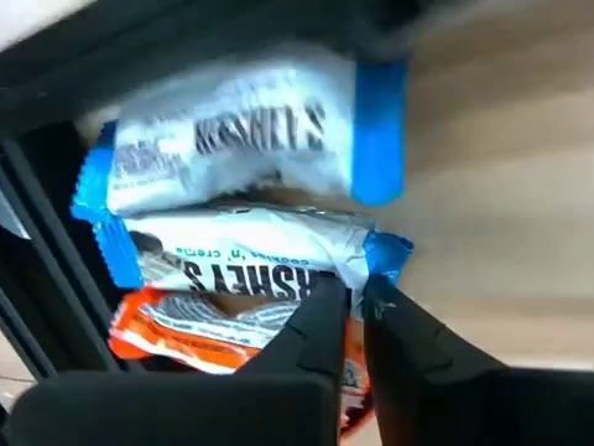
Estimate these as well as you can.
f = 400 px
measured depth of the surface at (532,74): 74 mm
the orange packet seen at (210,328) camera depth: 123 mm
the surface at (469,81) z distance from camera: 79 mm
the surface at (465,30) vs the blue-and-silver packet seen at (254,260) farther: The blue-and-silver packet seen at (254,260)
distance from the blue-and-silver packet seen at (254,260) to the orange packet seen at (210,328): 29 mm
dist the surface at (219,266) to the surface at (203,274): 7 mm
